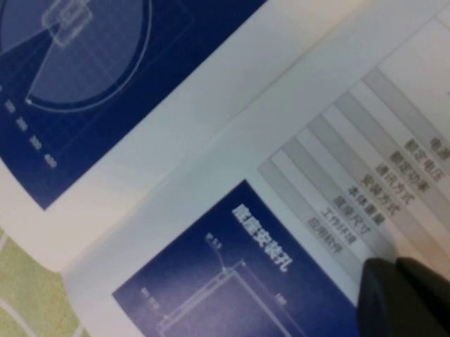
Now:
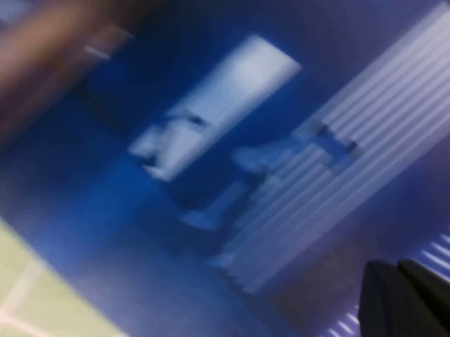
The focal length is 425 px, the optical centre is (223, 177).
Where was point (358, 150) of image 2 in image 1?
out of view
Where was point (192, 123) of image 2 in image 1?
out of view
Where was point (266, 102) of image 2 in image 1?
out of view
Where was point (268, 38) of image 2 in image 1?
out of view
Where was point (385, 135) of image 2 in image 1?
out of view
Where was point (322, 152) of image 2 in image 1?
out of view
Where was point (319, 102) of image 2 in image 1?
out of view
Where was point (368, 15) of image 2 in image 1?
out of view
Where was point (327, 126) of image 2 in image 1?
out of view
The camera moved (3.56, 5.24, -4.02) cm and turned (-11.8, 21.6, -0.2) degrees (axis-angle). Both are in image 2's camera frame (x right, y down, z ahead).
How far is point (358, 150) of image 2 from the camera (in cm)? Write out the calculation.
Match in image 1: out of view, so can't triangulate
Depth by eye ≈ 19.6 cm
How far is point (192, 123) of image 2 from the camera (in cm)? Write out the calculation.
Match in image 1: out of view, so can't triangulate
Depth by eye ≈ 18.6 cm
